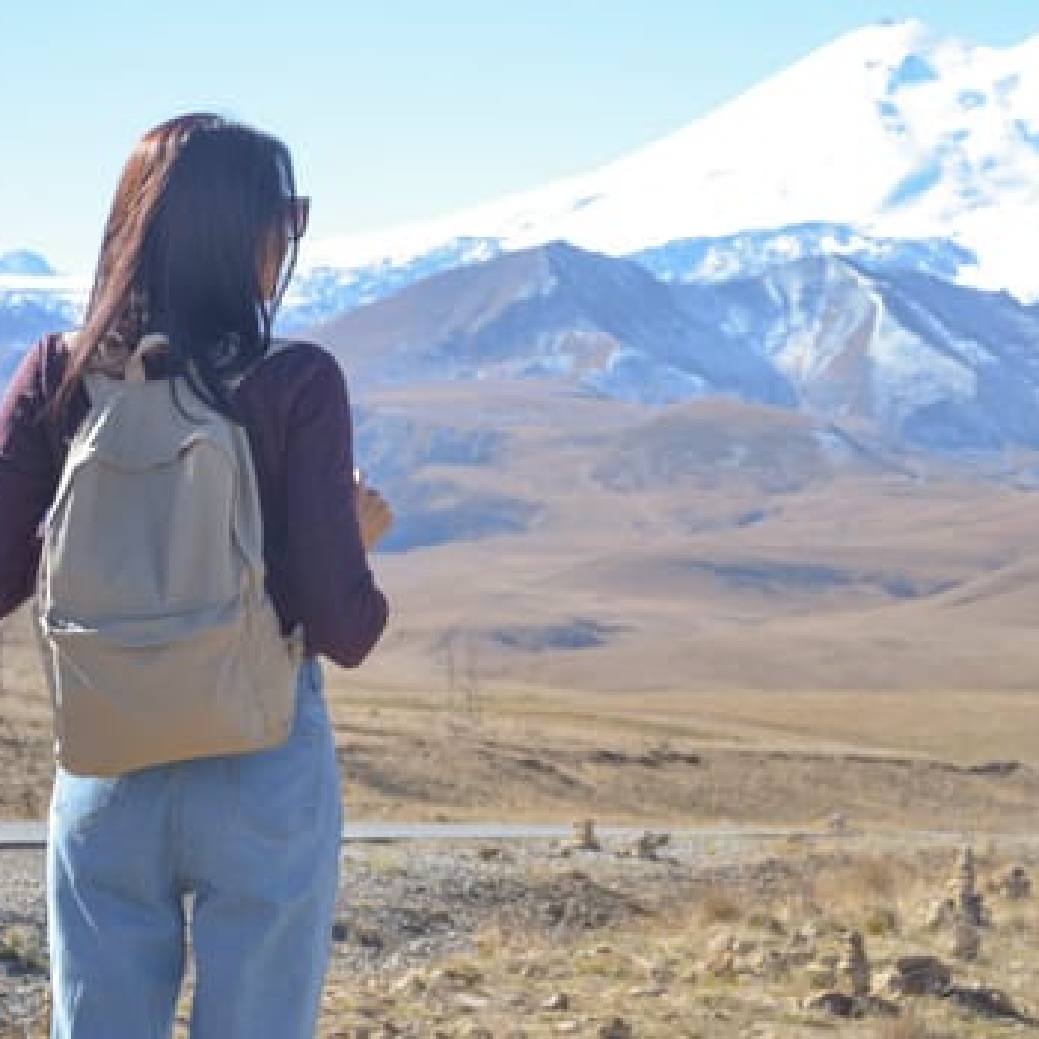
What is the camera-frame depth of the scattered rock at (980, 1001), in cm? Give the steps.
Edges: (942, 996), (1027, 1015)
Physical span across the line of sight: about 35.3 cm
Span in the image = sqrt((1027 - 942)^2 + (1015 - 996)^2) = 87 px
Focal length: about 2390 px
Depth = focal length * physical span / span in the image = 2390 * 35.3 / 87 = 969.7 cm
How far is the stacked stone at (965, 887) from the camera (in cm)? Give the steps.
Edges: (961, 847), (978, 927)
Physical span across the line of sight: about 41.3 cm
Span in the image = sqrt((978 - 961)^2 + (927 - 847)^2) = 82 px
Depth = focal length * physical span / span in the image = 2390 * 41.3 / 82 = 1203.7 cm
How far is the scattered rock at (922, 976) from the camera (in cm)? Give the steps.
Edges: (884, 978), (953, 978)
Physical span across the line of sight: about 28.1 cm
Span in the image = 953 - 884 = 69 px
Depth = focal length * physical span / span in the image = 2390 * 28.1 / 69 = 973.3 cm
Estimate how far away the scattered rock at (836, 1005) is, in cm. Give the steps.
Edges: (806, 999), (861, 1010)
Physical span across the line of sight: about 21.4 cm
Span in the image = sqrt((861 - 806)^2 + (1010 - 999)^2) = 56 px
Depth = focal length * physical span / span in the image = 2390 * 21.4 / 56 = 913.3 cm
